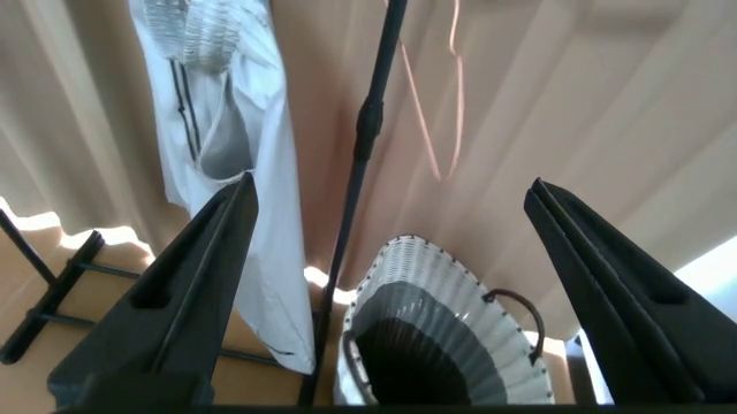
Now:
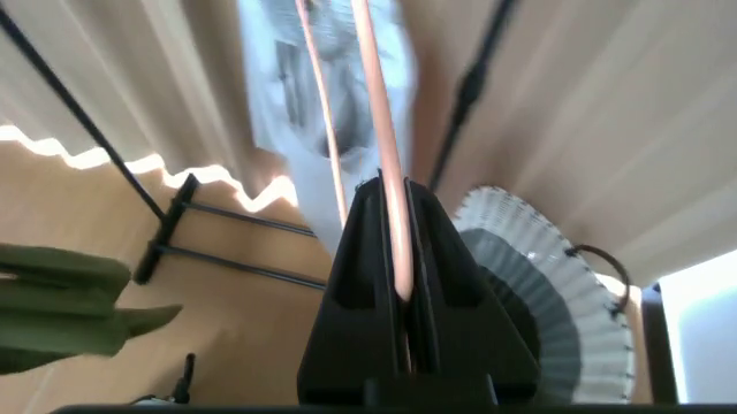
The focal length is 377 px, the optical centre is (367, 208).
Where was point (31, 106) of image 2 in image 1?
out of view
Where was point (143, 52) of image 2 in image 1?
[40, 94]
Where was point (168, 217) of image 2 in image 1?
[60, 281]
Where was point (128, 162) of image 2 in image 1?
[16, 217]
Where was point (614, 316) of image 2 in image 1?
[533, 361]
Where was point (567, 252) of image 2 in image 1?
[484, 298]
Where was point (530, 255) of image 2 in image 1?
[452, 306]
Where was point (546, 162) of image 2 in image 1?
[460, 212]
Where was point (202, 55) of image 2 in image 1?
[104, 97]
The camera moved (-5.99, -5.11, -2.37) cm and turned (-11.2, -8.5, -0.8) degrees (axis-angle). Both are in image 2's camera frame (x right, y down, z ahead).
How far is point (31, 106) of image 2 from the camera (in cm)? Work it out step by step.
Match in image 1: out of view, so can't triangulate
Depth by eye ≈ 100.2 cm
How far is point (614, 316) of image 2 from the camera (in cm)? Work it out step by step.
Match in image 1: (533, 361)
Lens distortion: small
With the camera's turn undone = (533, 361) rotated by (11.2, 8.5, 0.8) degrees = (591, 291)
Shift in y = 291 - 316 = -25 px
Pixels from centre = 291 - 208 = 83 px
Depth = (focal length · move down - pixels from centre · move ahead) / shift = (377 · (-5.11) - 83 · (-2.37)) / (-25) = (-1926.47 - (-196.71)) / (-25) = -1729.76 / (-25) = 69.2 cm
